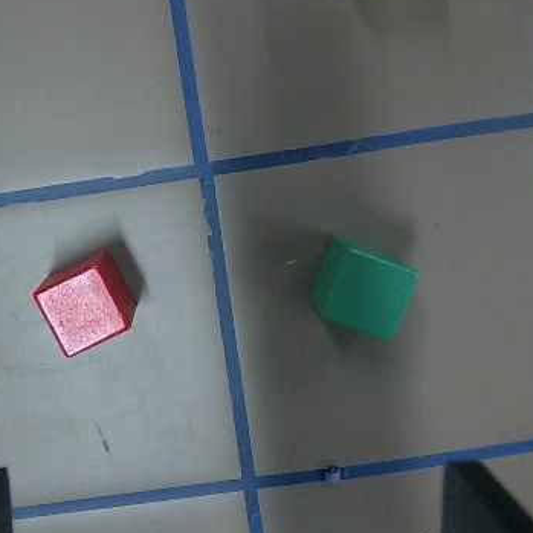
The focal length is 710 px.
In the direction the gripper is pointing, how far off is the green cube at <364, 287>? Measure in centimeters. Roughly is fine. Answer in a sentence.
For the fingertips to be even with the green cube at <364, 287>, the arm must advance 30 centimeters.
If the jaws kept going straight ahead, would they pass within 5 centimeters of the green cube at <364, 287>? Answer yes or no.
No.
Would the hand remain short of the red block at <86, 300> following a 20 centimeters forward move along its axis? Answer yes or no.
Yes.
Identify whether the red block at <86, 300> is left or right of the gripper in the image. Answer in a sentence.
To center on the red block at <86, 300>, the arm must translate left.
